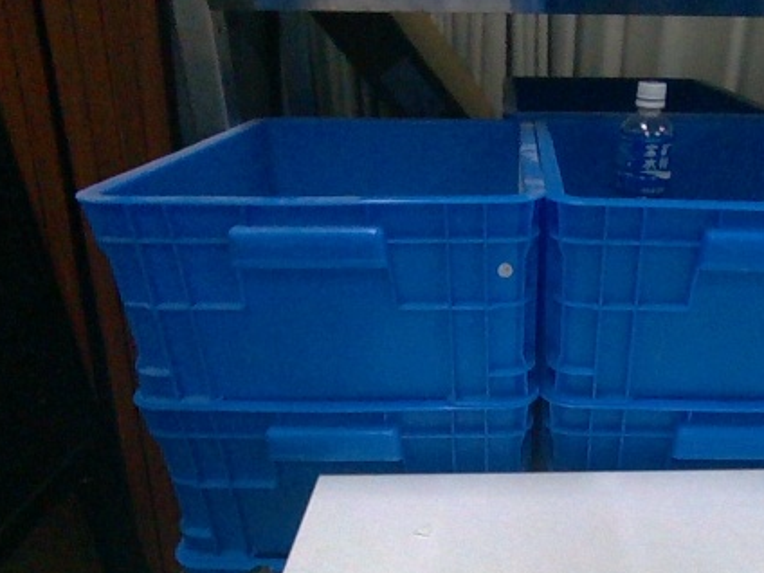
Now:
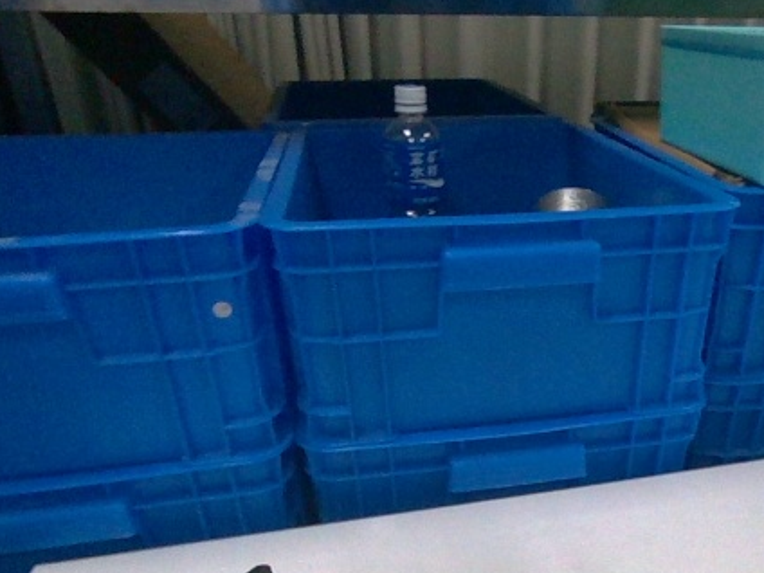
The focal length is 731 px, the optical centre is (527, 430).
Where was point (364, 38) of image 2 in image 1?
[570, 38]
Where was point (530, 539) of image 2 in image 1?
[750, 509]
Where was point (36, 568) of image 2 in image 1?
[322, 477]
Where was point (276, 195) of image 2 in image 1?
[550, 174]
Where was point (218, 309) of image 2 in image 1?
[502, 269]
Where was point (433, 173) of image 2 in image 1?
[663, 166]
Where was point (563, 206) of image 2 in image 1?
out of view
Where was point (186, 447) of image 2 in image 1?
[453, 389]
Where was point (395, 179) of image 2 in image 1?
[627, 169]
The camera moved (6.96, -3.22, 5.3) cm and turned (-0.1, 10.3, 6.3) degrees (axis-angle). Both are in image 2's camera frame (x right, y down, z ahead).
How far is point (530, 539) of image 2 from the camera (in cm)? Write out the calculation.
In image 1: (750, 509)
Lens distortion: small
With the camera's turn undone = (750, 509) rotated by (0.1, -10.3, -6.3) degrees = (620, 488)
Shift in x = 620 − 530 = 90 px
Pixels from centre = 620 − 527 = 93 px
Depth = (focal length × move right − pixels from centre × move ahead) ÷ shift = (731 × 6.96 − 93 × 5.3) ÷ 90 = (5087.76 − 492.9) ÷ 90 = 4594.86 ÷ 90 = 51.1 cm
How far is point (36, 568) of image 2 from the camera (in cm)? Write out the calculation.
In image 1: (322, 477)
Lens distortion: small
With the camera's turn undone = (322, 477) rotated by (0.1, -10.3, -6.3) degrees = (178, 510)
Shift in x = 178 − 36 = 142 px
Pixels from centre = 178 − 527 = -349 px
Depth = (focal length × move right − pixels from centre × move ahead) ÷ shift = (731 × 6.96 − (-349) × 5.3) ÷ 142 = (5087.76 − (-1849.7)) ÷ 142 = 6937.46 ÷ 142 = 48.9 cm
